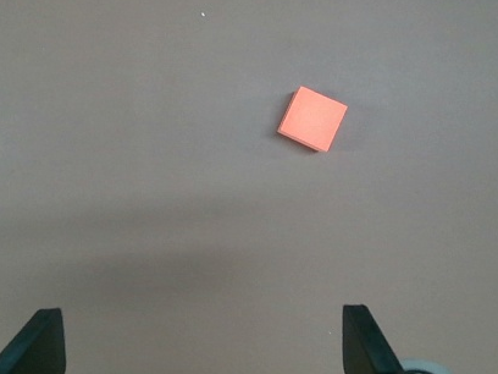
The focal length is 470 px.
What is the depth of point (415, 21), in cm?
61.8
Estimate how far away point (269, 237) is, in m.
0.62
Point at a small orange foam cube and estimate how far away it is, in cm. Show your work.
Pixel: (314, 115)
Edge pixels: (287, 108), (337, 130)
Apparent size = √((337 - 287)² + (130 - 108)²) = 55 px
True size ≈ 6.5 cm
Depth = focal length × true size / apparent size = 470 × 6.5 / 55 = 55.5 cm
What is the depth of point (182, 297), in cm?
62.8
